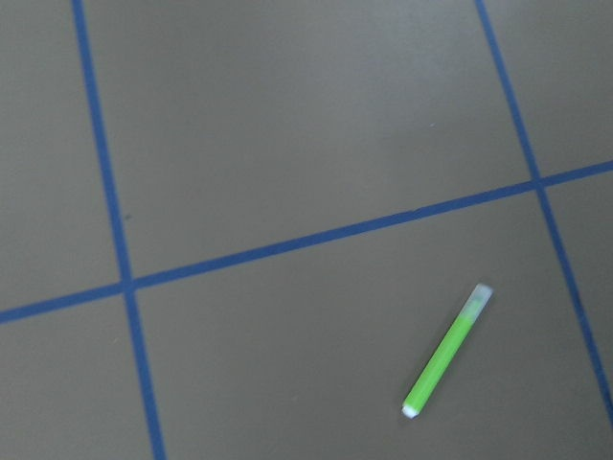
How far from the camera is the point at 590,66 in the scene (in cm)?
48.1

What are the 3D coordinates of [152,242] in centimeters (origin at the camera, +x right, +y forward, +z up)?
(-13.7, 39.6, -1.0)

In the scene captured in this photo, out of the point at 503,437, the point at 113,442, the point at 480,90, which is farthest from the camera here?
the point at 480,90

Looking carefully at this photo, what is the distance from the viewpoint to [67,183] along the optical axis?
39.6 cm

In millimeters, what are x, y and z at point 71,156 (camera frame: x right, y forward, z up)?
(-212, 400, 68)

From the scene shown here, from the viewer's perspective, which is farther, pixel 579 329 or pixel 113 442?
pixel 579 329

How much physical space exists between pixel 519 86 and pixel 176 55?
0.352 m

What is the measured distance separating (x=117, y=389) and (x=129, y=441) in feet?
0.143

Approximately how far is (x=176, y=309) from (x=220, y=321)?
0.040 meters

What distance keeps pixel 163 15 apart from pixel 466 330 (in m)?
0.416

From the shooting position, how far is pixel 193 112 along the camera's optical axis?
420 mm

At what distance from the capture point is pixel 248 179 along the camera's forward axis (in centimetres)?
41.6

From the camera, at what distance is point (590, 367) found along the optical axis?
1.399 feet

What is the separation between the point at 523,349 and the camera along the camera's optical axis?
1.382 ft

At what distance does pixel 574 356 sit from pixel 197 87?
444 mm

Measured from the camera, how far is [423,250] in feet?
1.394

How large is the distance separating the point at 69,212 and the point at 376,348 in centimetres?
30.0

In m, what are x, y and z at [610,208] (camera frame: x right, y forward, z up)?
(0.314, 0.457, 0.024)

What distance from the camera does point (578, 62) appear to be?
0.480 meters

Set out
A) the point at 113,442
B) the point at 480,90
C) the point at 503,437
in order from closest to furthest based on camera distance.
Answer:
the point at 113,442, the point at 503,437, the point at 480,90

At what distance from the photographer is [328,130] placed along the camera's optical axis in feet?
1.420

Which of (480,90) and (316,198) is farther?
(480,90)
